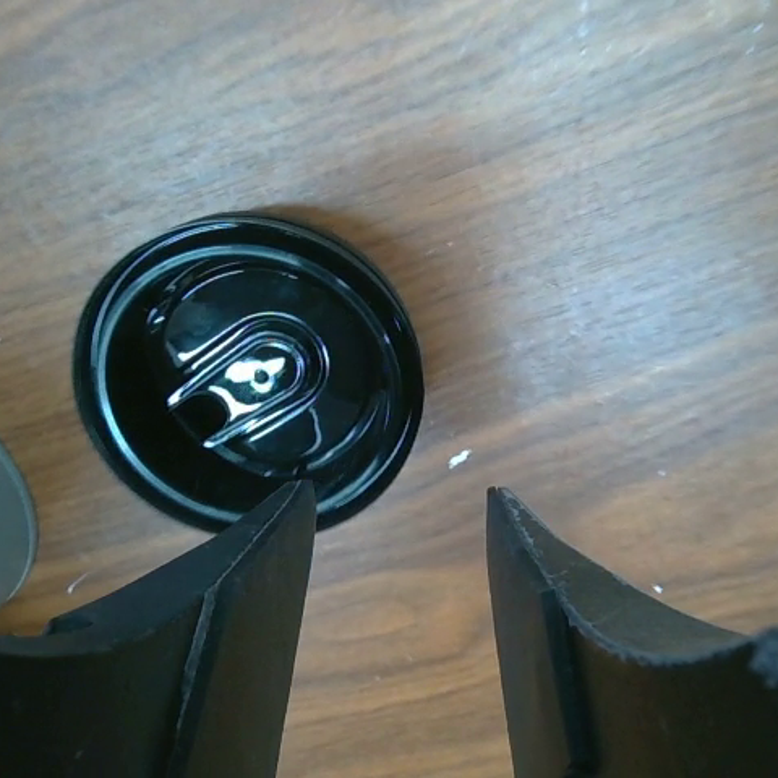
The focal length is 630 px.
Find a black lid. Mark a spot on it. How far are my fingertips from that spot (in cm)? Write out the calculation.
Where the fingertips would meet: at (398, 498), depth ≈ 14.8 cm
Black lid: at (248, 352), depth ≈ 17.6 cm
Forward = object depth − fingertip depth = 17.6 − 14.8 = 2.8 cm
Right of the fingertips ≈ -4.3 cm
Down from the fingertips ≈ -3.6 cm
Total distance = √(forward² + right² + down²) = √(2.8² + (-4.3)² + (-3.6)²) = 6.3 cm
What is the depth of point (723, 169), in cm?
17.6
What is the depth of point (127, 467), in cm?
17.0
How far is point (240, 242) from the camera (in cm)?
15.4
